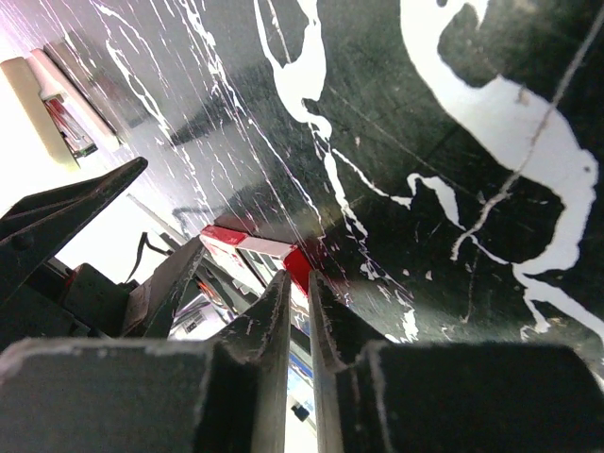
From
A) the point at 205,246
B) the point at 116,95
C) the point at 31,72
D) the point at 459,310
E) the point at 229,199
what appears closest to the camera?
the point at 459,310

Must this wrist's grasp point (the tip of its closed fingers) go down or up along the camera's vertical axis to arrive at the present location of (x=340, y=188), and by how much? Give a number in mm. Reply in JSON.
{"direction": "up", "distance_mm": 30}

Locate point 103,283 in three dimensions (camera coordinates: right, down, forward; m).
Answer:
(-0.138, 0.036, 0.251)

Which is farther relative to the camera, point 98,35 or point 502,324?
point 98,35

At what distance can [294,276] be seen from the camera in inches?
6.02

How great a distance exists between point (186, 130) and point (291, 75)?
0.10 metres

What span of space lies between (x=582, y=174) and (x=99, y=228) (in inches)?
32.03

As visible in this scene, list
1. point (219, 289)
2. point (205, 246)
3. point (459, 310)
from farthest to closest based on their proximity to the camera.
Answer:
point (219, 289) → point (205, 246) → point (459, 310)

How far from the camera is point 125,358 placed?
3.3 centimetres

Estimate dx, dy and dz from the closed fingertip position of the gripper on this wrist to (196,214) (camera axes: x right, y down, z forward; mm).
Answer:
(-79, -31, 124)

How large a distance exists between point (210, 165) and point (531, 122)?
0.14m

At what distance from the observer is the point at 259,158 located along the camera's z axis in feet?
0.40

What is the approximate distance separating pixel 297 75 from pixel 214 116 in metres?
0.06

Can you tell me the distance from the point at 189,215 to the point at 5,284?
148 mm

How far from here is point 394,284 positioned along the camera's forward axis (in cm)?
10.8

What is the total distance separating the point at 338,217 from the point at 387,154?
0.04m

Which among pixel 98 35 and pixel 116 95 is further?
pixel 116 95

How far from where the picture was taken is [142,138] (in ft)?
0.79

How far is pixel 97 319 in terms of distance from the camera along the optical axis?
22.6 centimetres

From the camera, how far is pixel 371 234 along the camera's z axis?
0.10 metres

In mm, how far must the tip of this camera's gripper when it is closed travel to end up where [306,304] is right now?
23

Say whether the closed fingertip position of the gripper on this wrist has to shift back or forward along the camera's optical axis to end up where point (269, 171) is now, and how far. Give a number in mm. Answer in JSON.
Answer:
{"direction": "back", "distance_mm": 27}

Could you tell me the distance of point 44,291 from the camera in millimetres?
229

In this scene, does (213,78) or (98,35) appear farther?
(98,35)

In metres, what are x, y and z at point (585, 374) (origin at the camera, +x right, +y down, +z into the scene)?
(0.025, 0.013, 0.032)

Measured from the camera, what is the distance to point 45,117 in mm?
302

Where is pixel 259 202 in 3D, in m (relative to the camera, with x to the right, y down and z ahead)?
(-0.019, -0.011, 0.151)
